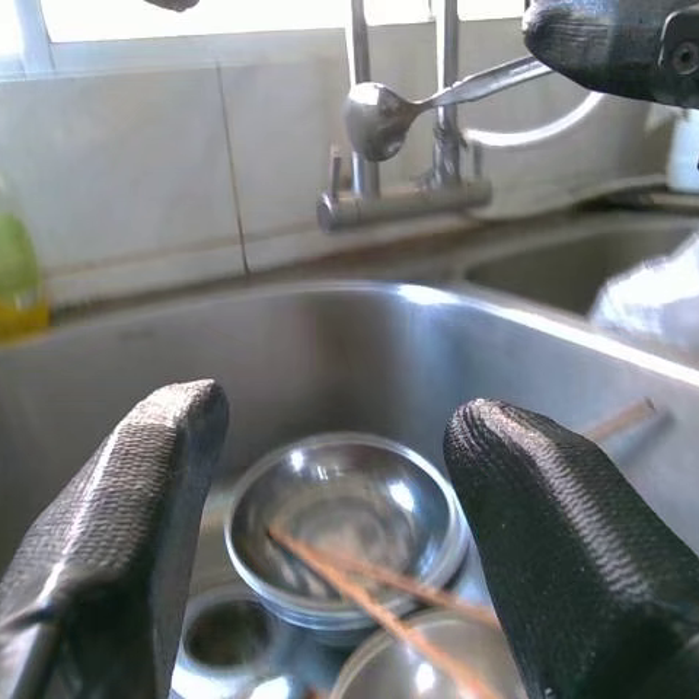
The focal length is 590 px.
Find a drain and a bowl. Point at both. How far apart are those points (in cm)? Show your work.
Drain: pixel (229, 634), depth ≈ 43.7 cm
Bowl: pixel (356, 494), depth ≈ 47.6 cm
Offset across the image ≈ 13.7 cm
Depth offset = 47.6 - 43.7 = 3.9 cm
Straight-line distance = √(offset across the image² + depth offset²) = √(13.7² + 3.9²) = 14.2 cm
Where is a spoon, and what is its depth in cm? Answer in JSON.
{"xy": [377, 115], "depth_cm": 43.6}
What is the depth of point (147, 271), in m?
0.554
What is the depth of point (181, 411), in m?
0.082
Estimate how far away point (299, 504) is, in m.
0.472
